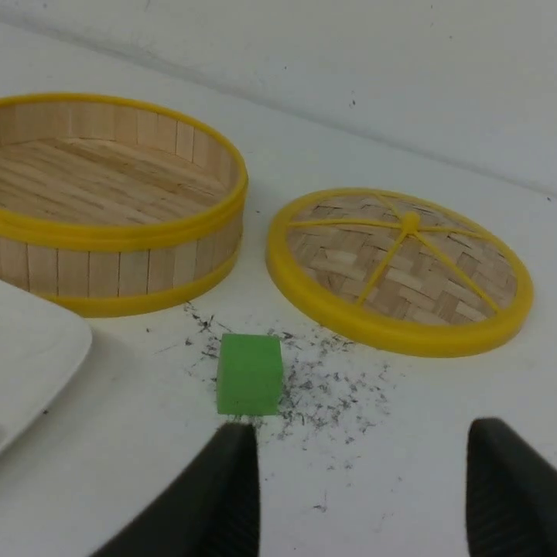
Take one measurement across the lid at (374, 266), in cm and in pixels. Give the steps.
True span ~ 21.1 cm
Edges: (268, 236), (528, 310)
Apparent span = sqrt((528 - 268)**2 + (310 - 236)**2) = 270 px
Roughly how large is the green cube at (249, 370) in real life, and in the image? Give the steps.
True span ~ 4.7 cm
Edges: (248, 415), (251, 335)
Apparent span = sqrt((251 - 248)**2 + (415 - 335)**2) = 80 px
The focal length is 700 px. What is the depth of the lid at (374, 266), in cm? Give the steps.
Depth = focal length * true span / apparent span = 700 * 21.1 / 270 = 54.7 cm
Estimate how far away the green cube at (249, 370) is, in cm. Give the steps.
Depth = focal length * true span / apparent span = 700 * 4.7 / 80 = 41.1 cm
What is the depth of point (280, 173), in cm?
69.1
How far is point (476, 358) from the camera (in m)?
0.505
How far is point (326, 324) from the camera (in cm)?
49.8
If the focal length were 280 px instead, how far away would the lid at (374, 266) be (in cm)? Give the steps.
Depth = focal length * true span / apparent span = 280 * 21.1 / 270 = 21.9 cm
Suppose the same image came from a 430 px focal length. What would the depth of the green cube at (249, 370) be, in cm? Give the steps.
Depth = focal length * true span / apparent span = 430 * 4.7 / 80 = 25.3 cm
